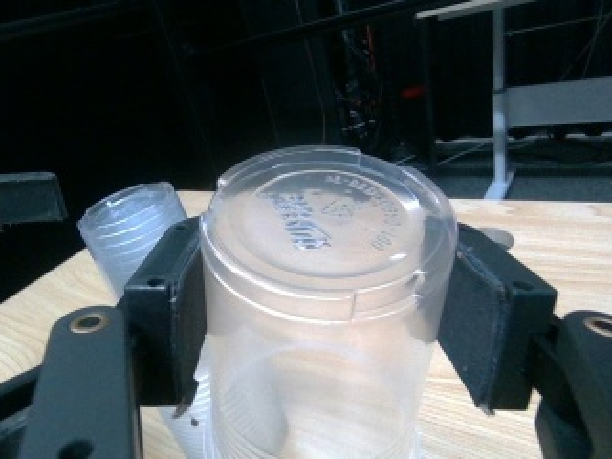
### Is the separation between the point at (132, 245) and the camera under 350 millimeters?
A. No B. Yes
B

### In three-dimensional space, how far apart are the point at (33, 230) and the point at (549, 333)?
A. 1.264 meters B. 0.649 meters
A

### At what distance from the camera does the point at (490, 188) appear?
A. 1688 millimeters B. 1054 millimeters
A

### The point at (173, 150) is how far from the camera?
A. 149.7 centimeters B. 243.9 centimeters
A

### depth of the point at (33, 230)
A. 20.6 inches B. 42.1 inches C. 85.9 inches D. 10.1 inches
B

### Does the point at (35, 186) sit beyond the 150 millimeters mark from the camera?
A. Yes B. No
A

